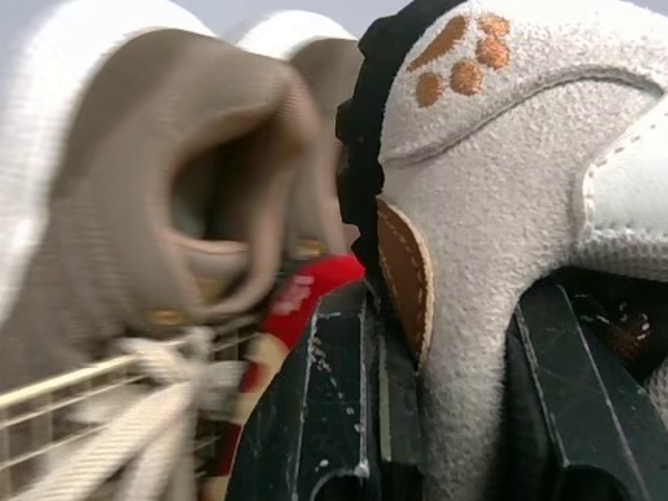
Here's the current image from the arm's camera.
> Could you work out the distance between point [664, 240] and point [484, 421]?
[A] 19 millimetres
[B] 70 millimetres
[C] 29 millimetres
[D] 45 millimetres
[C]
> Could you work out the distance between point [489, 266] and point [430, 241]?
8 millimetres
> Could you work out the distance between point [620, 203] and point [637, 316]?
15 millimetres
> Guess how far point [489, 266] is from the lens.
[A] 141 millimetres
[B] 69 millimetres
[B]
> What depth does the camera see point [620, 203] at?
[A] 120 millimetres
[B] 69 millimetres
[B]
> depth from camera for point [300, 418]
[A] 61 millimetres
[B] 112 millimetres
[A]
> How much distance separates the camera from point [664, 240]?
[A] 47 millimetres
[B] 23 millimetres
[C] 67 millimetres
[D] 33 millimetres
[C]
